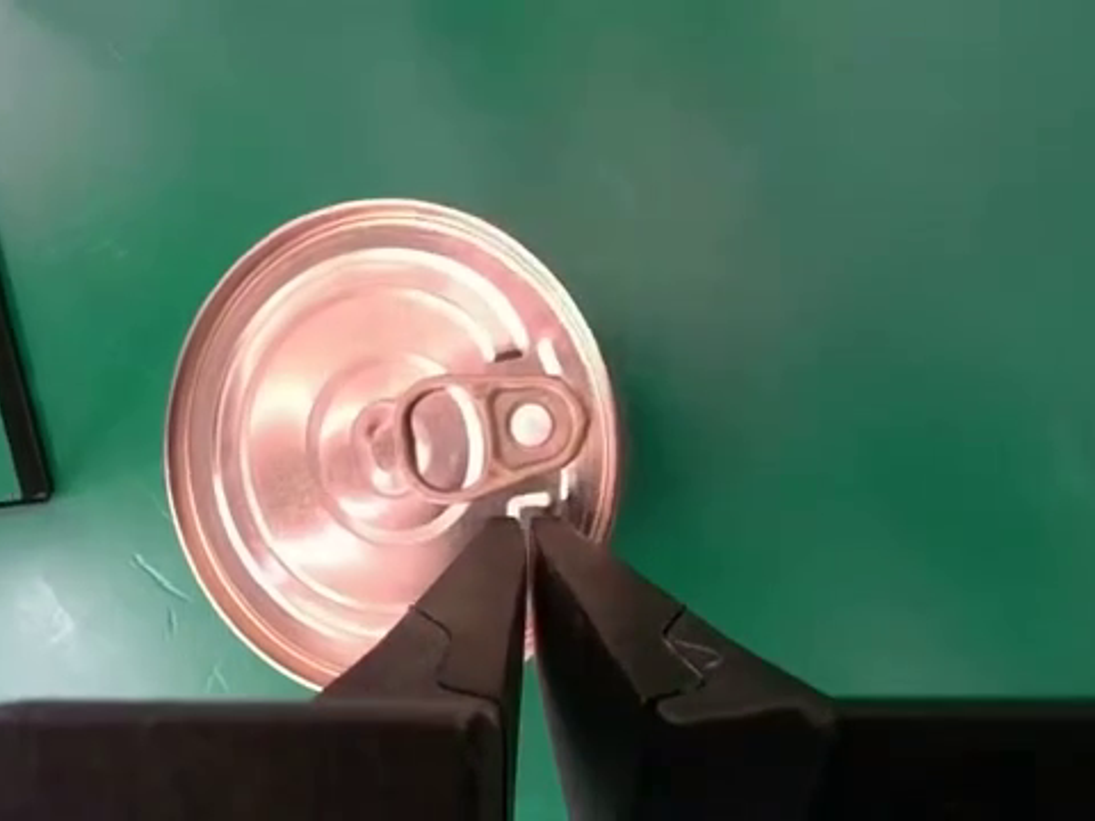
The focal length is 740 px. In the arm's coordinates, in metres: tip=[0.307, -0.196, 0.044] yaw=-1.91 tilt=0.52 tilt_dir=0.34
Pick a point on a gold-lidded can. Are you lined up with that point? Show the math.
Gold-lidded can: pixel (391, 439)
Spot straight below the gripper: (585, 518)
Offset right in the picture ≈ -0.024 m
Offset up in the picture ≈ 0.016 m
Picture right, in the arm's axes = (cos(yaw), sin(yaw)) = (cos(-1.91), sin(-1.91)) = (-0.333, -0.943)
Picture up, in the arm's axes = (-sin(yaw), cos(yaw)) = (0.943, -0.333)
Move = offset right × picture right + offset up × picture up = -0.024 × (-0.333, -0.943) + 0.016 × (0.943, -0.333) = (0.023, 0.017) m
New position = tip + move = (0.307, -0.196) + (0.023, 0.017) = (0.330, -0.179) m
Length of the move = √(0.023² + 0.017²) = 0.029 m
Lined up (within 0.02 m)? 0.029 ≥ 0.02, so no
